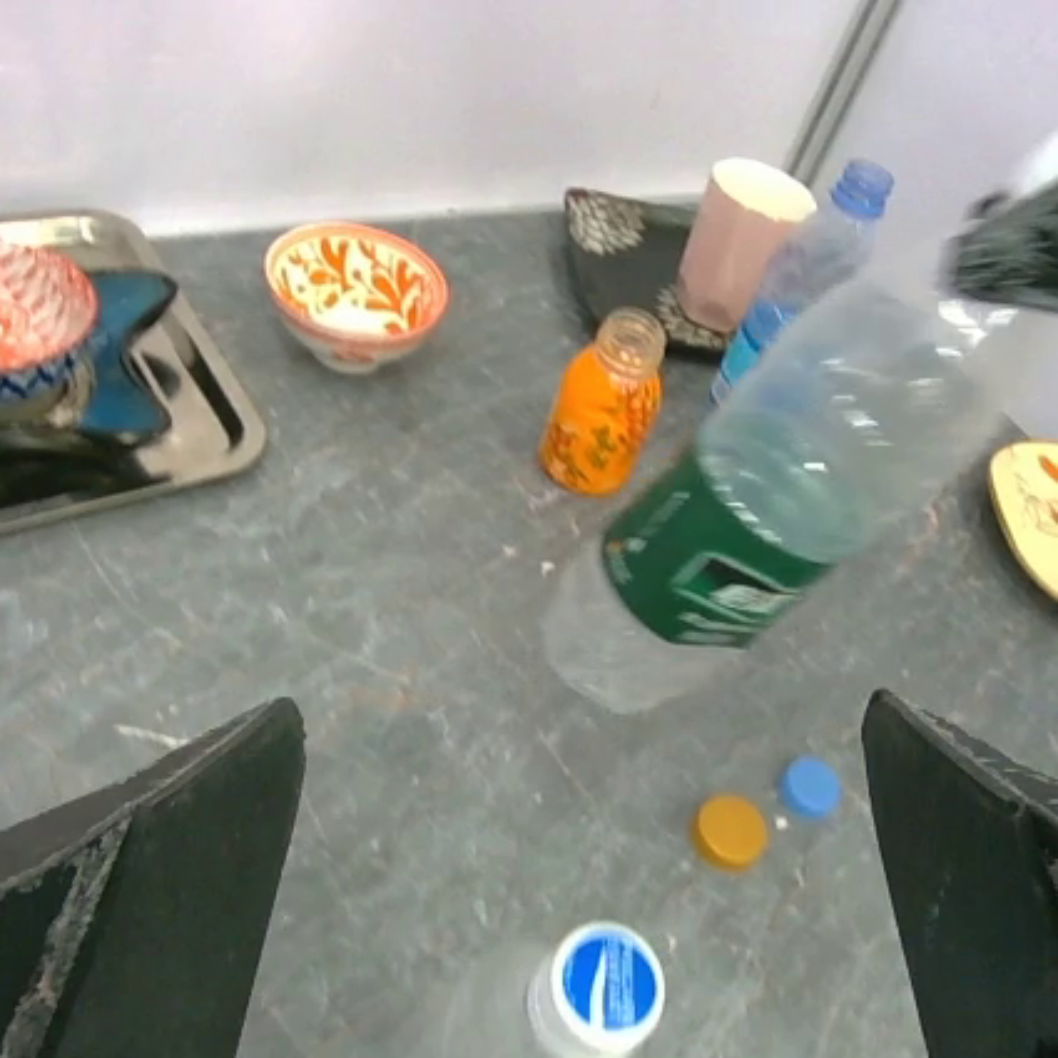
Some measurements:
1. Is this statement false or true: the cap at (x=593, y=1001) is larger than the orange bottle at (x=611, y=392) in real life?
False
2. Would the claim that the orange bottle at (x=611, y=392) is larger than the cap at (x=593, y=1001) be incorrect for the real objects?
No
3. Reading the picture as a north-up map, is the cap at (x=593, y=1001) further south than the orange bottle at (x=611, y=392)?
Yes
